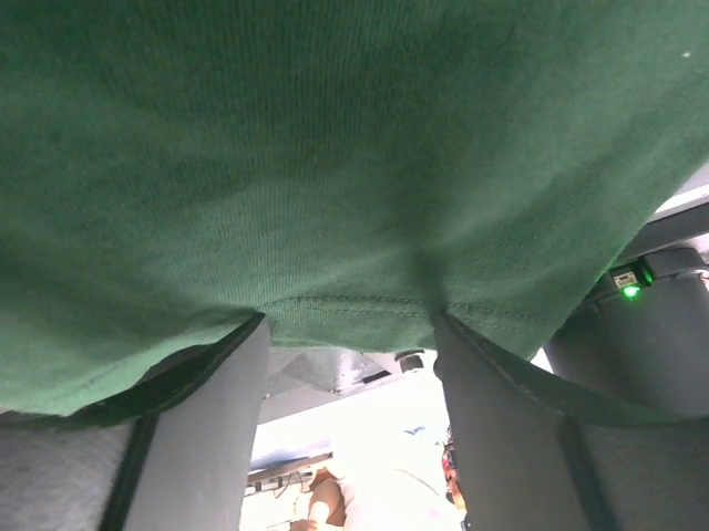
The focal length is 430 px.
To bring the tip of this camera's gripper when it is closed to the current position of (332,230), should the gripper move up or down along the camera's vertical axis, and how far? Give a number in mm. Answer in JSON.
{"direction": "up", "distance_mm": 26}

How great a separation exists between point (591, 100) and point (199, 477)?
104mm

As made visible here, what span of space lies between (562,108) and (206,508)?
0.342 ft

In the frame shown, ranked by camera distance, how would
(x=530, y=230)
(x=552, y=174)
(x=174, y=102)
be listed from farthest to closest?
(x=530, y=230) → (x=552, y=174) → (x=174, y=102)

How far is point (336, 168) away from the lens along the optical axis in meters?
0.083

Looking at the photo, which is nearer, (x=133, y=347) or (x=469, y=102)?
(x=469, y=102)

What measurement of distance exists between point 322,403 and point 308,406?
0.035 ft

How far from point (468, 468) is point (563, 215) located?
71 mm

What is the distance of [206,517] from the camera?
8.3cm

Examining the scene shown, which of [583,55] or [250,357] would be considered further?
[250,357]

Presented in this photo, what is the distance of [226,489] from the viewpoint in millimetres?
94

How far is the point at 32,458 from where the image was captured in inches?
1.73

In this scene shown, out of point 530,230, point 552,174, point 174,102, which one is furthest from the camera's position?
point 530,230

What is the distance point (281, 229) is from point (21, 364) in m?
0.073

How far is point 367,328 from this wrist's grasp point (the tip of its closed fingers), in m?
0.009

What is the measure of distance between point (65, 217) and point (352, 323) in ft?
0.309

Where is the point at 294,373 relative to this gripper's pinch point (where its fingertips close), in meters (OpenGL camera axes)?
(-0.027, -0.032, -0.051)

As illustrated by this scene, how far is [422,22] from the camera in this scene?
0.200 feet

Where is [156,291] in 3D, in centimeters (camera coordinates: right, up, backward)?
(-4.9, -0.6, -10.5)

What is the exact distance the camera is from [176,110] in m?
0.063

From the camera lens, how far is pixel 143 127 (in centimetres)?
6.5

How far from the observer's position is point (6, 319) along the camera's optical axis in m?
0.091

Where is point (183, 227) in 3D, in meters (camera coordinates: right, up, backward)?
(-0.035, 0.008, -0.087)

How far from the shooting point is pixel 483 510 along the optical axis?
0.302 feet

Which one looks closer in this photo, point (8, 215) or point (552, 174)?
point (8, 215)

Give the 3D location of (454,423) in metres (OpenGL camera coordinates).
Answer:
(0.027, -0.043, -0.117)

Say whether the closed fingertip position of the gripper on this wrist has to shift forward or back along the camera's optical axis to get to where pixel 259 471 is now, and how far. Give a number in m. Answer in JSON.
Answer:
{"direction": "forward", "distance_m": 0.464}
